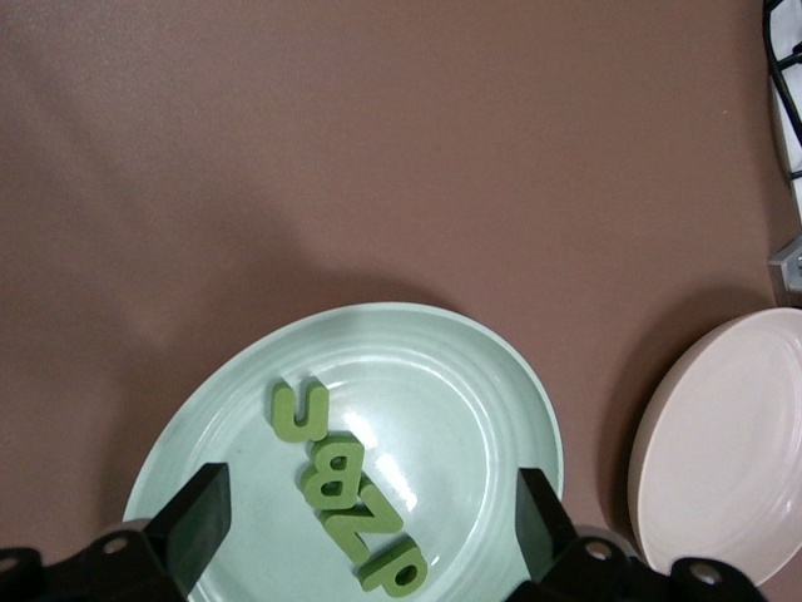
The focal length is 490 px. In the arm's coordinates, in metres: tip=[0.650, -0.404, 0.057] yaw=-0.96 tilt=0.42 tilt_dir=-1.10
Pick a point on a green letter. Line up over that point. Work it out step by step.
Green letter: pixel (313, 427)
Going straight down, the gripper lands at: (333, 433)
Error right in the picture ~ -0.009 m
Error up in the picture ~ 0.006 m
Picture right, in the arm's axes = (cos(yaw), sin(yaw)) = (cos(-0.96), sin(-0.96)) = (0.574, -0.819)
Picture up, in the arm's axes = (-sin(yaw), cos(yaw)) = (0.819, 0.574)
Move = error right * picture right + error up * picture up = -0.009 * (0.574, -0.819) + 0.006 * (0.819, 0.574) = (0.000, 0.011) m
New position = tip + move = (0.650, -0.404) + (0.000, 0.011) = (0.650, -0.393) m
Distance to move = sqrt(0.000**2 + 0.011**2) = 0.011 m
Lined up to begin with (within 0.02 m)? 0.011 < 0.02, so yes
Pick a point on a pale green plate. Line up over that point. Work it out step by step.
Pale green plate: pixel (446, 410)
Going straight down, the gripper lands at: (333, 433)
Error right in the picture ~ 0.057 m
Error up in the picture ~ 0.000 m
Picture right, in the arm's axes = (cos(yaw), sin(yaw)) = (cos(-0.96), sin(-0.96)) = (0.574, -0.819)
Picture up, in the arm's axes = (-sin(yaw), cos(yaw)) = (0.819, 0.574)
Move = error right * picture right + error up * picture up = 0.057 * (0.574, -0.819) + 0.000 * (0.819, 0.574) = (0.033, -0.047) m
New position = tip + move = (0.650, -0.404) + (0.033, -0.047) = (0.683, -0.451) m
Distance to move = sqrt(0.033**2 + (-0.047)**2) = 0.057 m
Lined up to begin with (within 0.02 m)? 0.057 >= 0.02, so no
